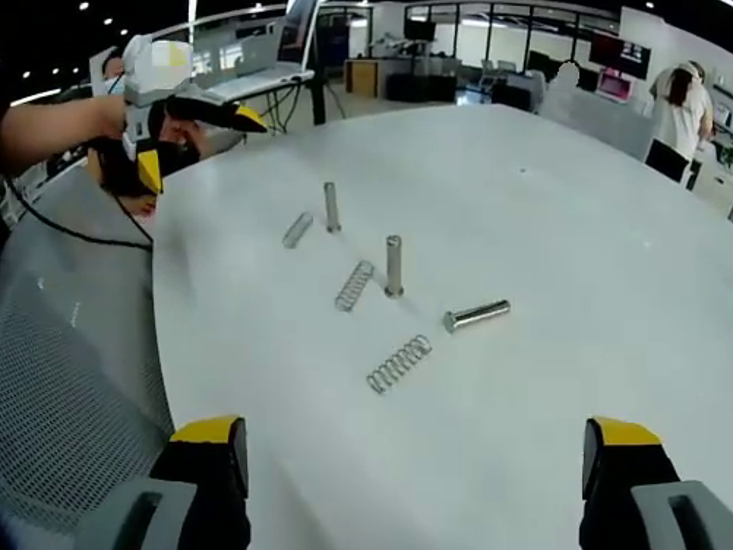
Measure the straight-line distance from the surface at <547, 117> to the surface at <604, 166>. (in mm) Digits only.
531

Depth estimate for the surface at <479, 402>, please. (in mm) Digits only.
187

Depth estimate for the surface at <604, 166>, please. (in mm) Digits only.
563

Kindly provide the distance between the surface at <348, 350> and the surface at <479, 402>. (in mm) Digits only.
103

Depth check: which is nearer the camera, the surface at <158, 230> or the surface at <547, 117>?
surface at <158, 230>

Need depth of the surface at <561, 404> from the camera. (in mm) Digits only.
175

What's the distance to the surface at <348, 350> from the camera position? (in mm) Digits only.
229

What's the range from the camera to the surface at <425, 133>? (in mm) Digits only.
647

